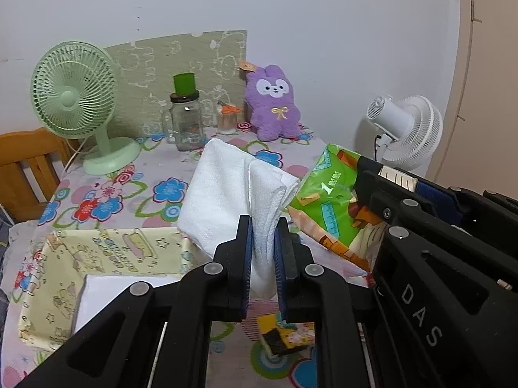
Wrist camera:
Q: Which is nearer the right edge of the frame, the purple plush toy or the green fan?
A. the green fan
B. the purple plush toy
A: B
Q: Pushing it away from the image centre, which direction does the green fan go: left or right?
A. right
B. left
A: B
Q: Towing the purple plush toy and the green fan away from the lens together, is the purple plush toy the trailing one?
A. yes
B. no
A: B
